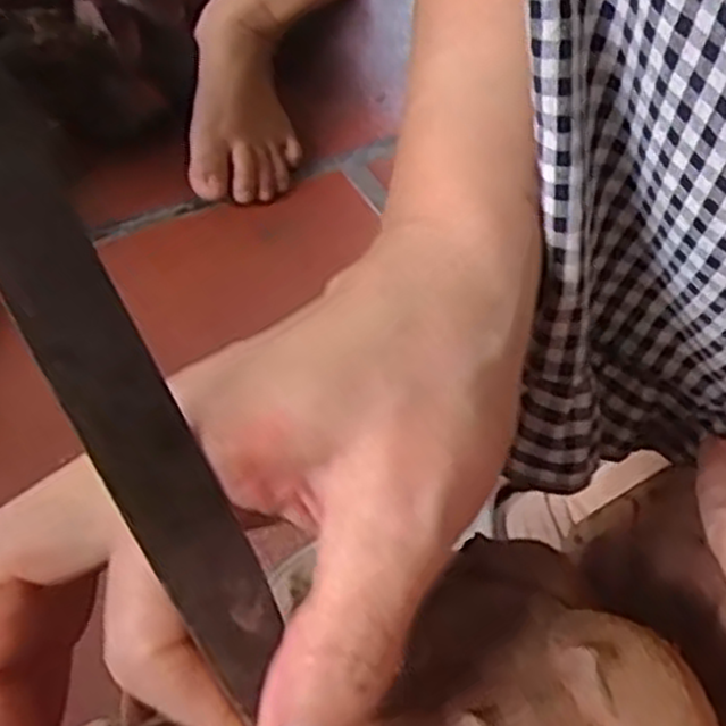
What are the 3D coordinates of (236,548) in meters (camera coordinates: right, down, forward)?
(-0.024, 0.035, 0.181)

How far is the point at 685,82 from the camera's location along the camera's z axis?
0.595 feet

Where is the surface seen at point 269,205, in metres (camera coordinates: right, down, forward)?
(-0.066, -0.113, 0.639)

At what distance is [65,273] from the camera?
16.5 cm

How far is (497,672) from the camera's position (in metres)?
0.21

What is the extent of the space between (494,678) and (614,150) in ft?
0.42

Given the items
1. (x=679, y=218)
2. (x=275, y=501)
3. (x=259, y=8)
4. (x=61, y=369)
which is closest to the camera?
(x=61, y=369)

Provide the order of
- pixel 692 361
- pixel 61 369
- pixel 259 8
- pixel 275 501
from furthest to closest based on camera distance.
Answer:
pixel 259 8, pixel 692 361, pixel 275 501, pixel 61 369

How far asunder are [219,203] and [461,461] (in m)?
0.49

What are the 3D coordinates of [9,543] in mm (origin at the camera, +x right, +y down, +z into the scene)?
(-73, 37, 195)

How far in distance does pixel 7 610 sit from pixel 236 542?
0.05 m

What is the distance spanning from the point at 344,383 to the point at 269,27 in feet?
1.74

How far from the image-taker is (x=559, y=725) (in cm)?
19.9

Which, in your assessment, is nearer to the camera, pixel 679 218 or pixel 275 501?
pixel 275 501

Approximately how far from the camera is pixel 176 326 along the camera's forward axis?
58.1 centimetres

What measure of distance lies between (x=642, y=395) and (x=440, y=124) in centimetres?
10.7

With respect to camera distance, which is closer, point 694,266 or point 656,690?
point 656,690

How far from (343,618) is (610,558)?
13.6 cm

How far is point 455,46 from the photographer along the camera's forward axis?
0.23m

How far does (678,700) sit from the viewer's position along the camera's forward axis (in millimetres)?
201

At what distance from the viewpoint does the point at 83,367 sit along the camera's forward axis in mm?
166

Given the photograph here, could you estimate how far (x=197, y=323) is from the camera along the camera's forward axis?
58.6 centimetres

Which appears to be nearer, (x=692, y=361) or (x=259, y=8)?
(x=692, y=361)
